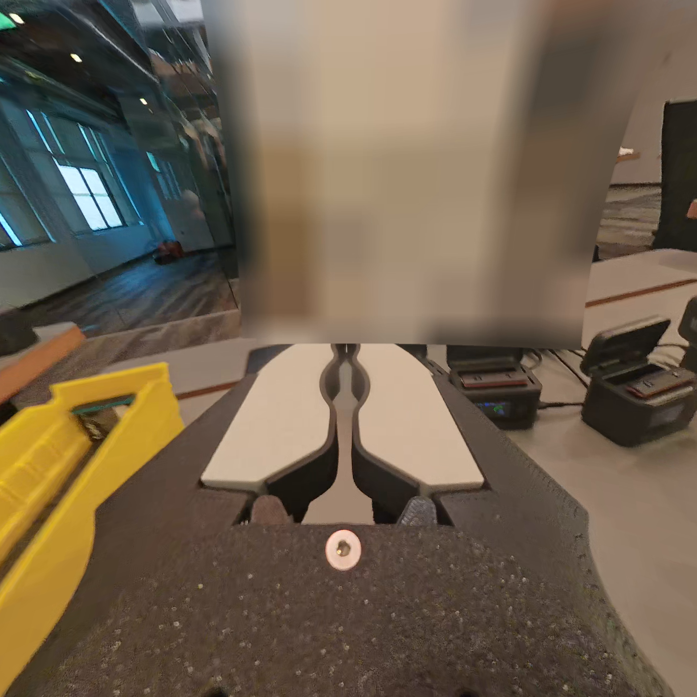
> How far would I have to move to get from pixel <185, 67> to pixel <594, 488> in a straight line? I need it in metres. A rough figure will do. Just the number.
5.24
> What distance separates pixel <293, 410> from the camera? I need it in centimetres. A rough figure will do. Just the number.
8
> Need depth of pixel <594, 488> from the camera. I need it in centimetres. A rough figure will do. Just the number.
23
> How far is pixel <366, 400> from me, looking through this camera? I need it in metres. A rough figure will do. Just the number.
0.09
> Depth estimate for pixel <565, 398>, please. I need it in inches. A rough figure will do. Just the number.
12
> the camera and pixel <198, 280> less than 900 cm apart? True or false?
true
